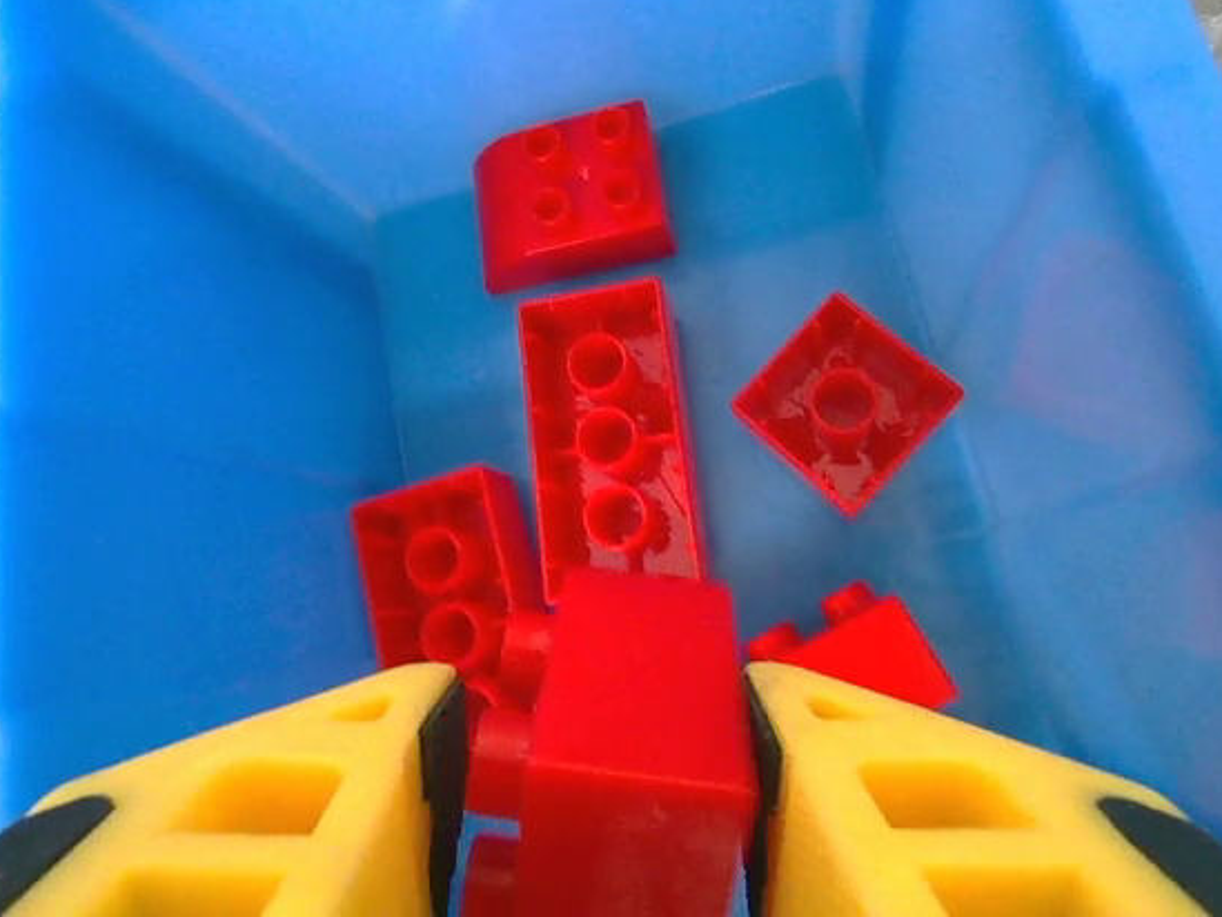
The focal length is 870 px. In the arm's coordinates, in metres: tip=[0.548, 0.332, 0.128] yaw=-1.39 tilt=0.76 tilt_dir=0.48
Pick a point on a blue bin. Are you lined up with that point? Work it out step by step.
Blue bin: pixel (196, 83)
Going straight down, the gripper lands at: (602, 702)
Error right in the image ~ -0.085 m
Error up in the image ~ 0.107 m
Image right, in the arm's axes = (cos(yaw), sin(yaw)) = (cos(-1.39), sin(-1.39)) = (0.180, -0.984)
Image up, in the arm's axes = (-sin(yaw), cos(yaw)) = (0.984, 0.180)
Move = error right * image right + error up * image up = -0.085 * (0.180, -0.984) + 0.107 * (0.984, 0.180) = (0.090, 0.103) m
Target = tip + move = (0.548, 0.332) + (0.090, 0.103) = (0.638, 0.435) m
Length of the move = sqrt(0.090**2 + 0.103**2) = 0.137 m
Lined up (within 0.02 m)? 0.137 >= 0.02, so no
